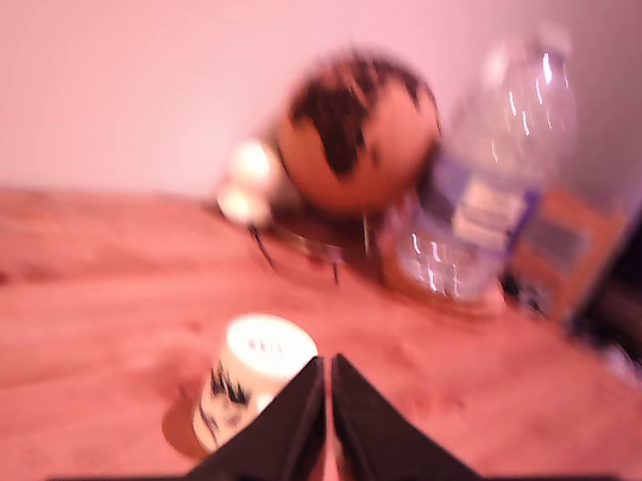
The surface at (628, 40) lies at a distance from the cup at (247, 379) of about 145.4 centimetres.
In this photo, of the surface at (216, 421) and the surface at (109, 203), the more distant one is the surface at (109, 203).
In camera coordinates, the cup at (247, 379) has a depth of 36.9 centimetres.
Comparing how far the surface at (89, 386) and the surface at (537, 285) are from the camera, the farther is the surface at (537, 285).
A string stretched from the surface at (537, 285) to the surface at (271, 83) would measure 71.0 centimetres.
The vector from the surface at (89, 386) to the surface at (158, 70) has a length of 46.4 centimetres.
